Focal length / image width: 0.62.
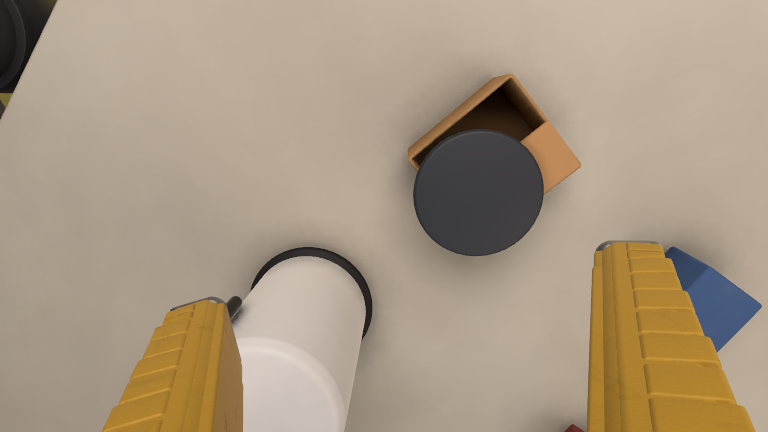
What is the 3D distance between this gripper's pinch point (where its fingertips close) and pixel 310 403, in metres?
0.170

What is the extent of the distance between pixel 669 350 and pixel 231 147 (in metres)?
0.416

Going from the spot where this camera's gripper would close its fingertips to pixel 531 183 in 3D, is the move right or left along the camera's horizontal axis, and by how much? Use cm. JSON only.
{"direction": "right", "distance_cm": 10.3}

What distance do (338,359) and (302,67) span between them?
253 mm

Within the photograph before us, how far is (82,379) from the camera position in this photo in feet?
1.684

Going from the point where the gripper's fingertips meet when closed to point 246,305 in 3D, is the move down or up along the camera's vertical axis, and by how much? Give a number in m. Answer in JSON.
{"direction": "down", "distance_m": 0.036}

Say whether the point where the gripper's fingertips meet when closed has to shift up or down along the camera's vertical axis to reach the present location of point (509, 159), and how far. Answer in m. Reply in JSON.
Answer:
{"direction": "up", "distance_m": 0.073}

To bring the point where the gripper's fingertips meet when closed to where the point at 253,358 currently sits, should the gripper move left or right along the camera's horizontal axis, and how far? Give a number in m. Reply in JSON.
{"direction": "left", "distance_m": 0.088}

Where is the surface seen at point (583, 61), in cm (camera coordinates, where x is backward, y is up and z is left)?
(-41.5, 13.3, -17.2)

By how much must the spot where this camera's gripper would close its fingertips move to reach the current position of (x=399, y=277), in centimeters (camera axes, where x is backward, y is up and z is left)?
(-30.5, -2.9, -0.7)

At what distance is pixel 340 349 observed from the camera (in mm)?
340

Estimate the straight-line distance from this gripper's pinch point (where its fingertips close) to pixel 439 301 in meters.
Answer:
0.317

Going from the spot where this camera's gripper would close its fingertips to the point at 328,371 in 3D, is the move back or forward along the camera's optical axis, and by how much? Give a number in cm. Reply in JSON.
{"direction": "forward", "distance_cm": 14.0}

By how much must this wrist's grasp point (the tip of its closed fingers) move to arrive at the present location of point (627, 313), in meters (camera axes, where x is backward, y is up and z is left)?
(0.058, 0.010, -0.046)

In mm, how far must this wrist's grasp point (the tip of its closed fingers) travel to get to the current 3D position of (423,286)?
309

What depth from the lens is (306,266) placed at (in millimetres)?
428

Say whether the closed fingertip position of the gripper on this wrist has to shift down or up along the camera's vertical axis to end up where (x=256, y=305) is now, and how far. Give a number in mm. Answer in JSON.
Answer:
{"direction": "down", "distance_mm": 34}

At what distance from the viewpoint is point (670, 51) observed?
0.410 meters

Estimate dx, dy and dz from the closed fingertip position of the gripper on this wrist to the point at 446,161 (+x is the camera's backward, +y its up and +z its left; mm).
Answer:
(-197, 72, -39)

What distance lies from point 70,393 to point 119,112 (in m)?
0.309
